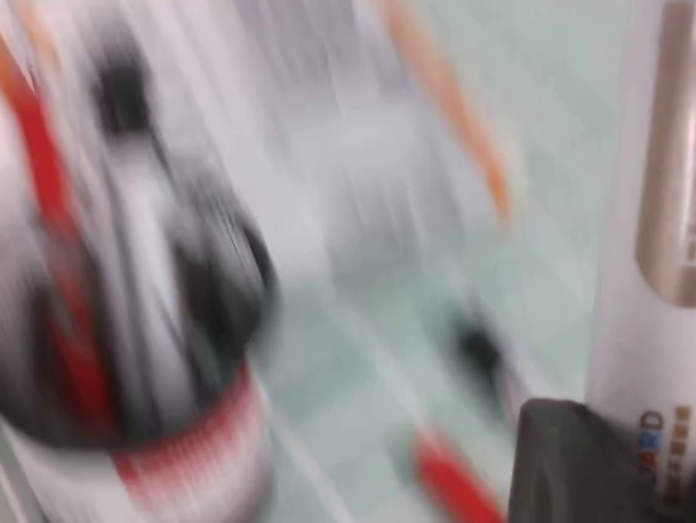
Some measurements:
> What's the z-distance of the pen at <687, 180> from the camera?
a: 19.9 centimetres
b: 39.6 centimetres
c: 10.0 centimetres
d: 5.1 centimetres
c
> What's the z-distance of the spot at <478, 363> from the camera?
a: 6.2 centimetres
b: 20.2 centimetres
c: 36.5 centimetres
d: 11.2 centimetres
c
> What's the z-distance of the spot at <672, 303> from the camera?
a: 6.1 centimetres
b: 10.6 centimetres
b
> What's the z-distance of the spot at <538, 199> from the camera?
a: 269.5 centimetres
b: 42.3 centimetres
c: 145.4 centimetres
d: 78.5 centimetres
b
> What's the z-distance of the spot at <145, 213> from the camera?
a: 24.5 centimetres
b: 239.5 centimetres
c: 112.1 centimetres
d: 52.4 centimetres
a
> What's the z-distance of the spot at <499, 166> from the camera?
a: 20.8 centimetres
b: 43.1 centimetres
c: 89.6 centimetres
b
> Estimate depth: the spot at <558, 220>.
a: 23.1 centimetres
b: 74.9 centimetres
c: 41.6 centimetres
d: 134.7 centimetres
c
